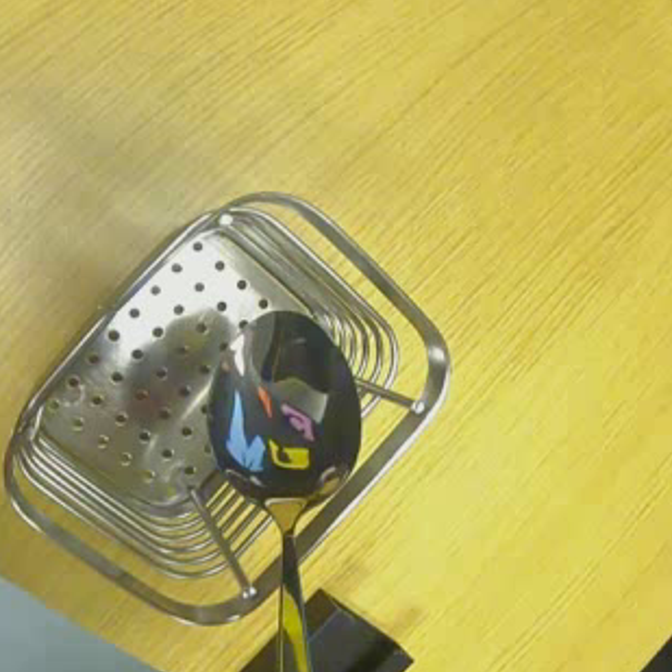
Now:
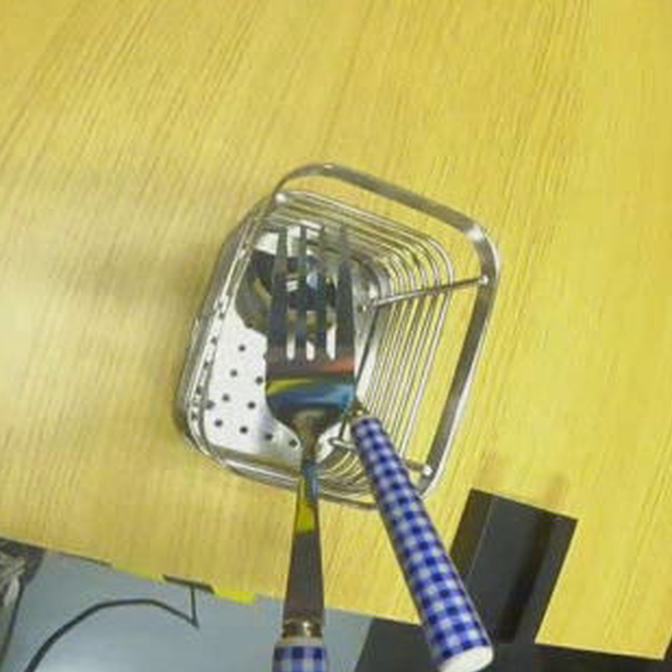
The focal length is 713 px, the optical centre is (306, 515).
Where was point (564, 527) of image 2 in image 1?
[399, 660]
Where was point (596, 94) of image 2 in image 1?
[667, 230]
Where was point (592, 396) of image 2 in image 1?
[483, 536]
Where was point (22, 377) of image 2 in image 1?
out of view
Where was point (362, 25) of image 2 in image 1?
[464, 61]
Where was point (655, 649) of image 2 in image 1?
out of view
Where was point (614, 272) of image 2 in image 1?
[577, 418]
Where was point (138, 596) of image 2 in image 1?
out of view
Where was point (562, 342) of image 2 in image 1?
[481, 470]
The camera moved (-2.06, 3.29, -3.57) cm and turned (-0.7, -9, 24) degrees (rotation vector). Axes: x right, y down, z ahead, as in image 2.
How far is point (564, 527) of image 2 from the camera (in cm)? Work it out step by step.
In image 1: (399, 660)
Lens distortion: too large to triangulate
Estimated depth ≈ 32.8 cm
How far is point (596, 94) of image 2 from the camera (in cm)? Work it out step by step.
In image 1: (667, 230)
Lens distortion: too large to triangulate
Estimated depth ≈ 30.6 cm
